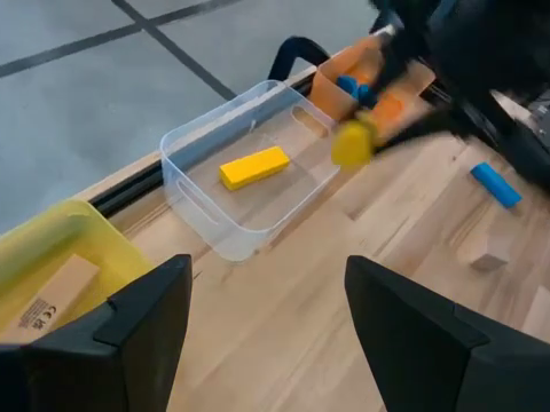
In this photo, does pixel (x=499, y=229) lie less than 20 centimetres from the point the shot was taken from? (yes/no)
No.
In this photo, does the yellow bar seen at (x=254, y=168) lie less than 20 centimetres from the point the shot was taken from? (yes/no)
No.
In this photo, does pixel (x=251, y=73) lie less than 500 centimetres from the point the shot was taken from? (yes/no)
Yes.
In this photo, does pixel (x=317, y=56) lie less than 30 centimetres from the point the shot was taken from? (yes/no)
No.
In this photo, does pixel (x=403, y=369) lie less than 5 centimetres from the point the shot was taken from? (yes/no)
No.
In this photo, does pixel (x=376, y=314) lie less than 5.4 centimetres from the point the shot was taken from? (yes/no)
No.
